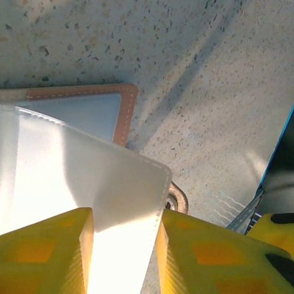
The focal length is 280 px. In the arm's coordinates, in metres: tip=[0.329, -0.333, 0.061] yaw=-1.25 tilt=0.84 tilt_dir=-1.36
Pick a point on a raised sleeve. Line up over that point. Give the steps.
Raised sleeve: pixel (70, 178)
Where the gripper would land: (124, 223)
Gap right in the image ≈ -0.004 m
Gap up in the image ≈ 0.009 m
Image right, in the arm's axes = (cos(yaw), sin(yaw)) = (cos(-1.25), sin(-1.25)) = (0.315, -0.949)
Image up, in the arm's axes = (-sin(yaw), cos(yaw)) = (0.949, 0.315)
Move = gap right × image right + gap up × image up = -0.004 × (0.315, -0.949) + 0.009 × (0.949, 0.315) = (0.007, 0.007) m
Target = tip + move = (0.329, -0.333) + (0.007, 0.007) = (0.336, -0.326) m
Length of the move = √(0.007² + 0.007²) = 0.010 m
Lined up to begin with (within 0.02 m)? 0.010 < 0.02, so yes
